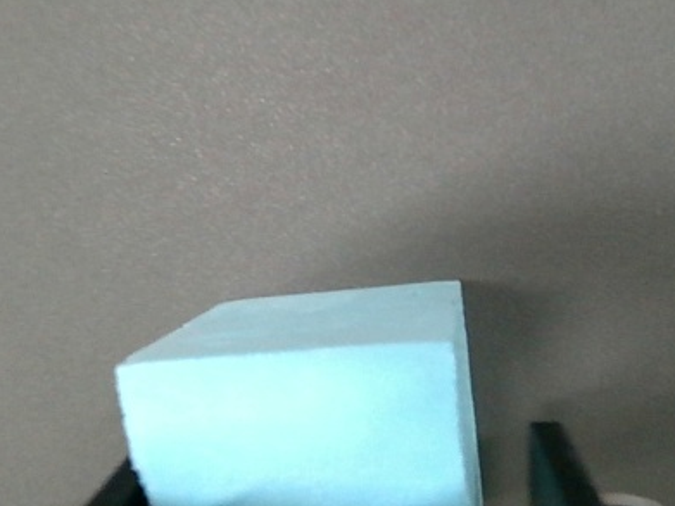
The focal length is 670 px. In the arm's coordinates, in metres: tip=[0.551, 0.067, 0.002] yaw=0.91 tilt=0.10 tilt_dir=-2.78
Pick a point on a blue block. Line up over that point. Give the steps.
Blue block: pixel (306, 456)
Where the gripper would land: (360, 474)
Offset right in the picture ~ -0.003 m
Offset up in the picture ~ 0.023 m
Picture right, in the arm's axes = (cos(yaw), sin(yaw)) = (cos(0.91), sin(0.91)) = (0.614, 0.790)
Picture up, in the arm's axes = (-sin(yaw), cos(yaw)) = (-0.790, 0.614)
Move = offset right * picture right + offset up * picture up = -0.003 * (0.614, 0.790) + 0.023 * (-0.790, 0.614) = (-0.020, 0.012) m
Target = tip + move = (0.551, 0.067) + (-0.020, 0.012) = (0.531, 0.079) m
Length of the move = sqrt((-0.020)**2 + 0.012**2) = 0.023 m
Lined up to begin with (within 0.02 m)? 0.023 >= 0.02, so no
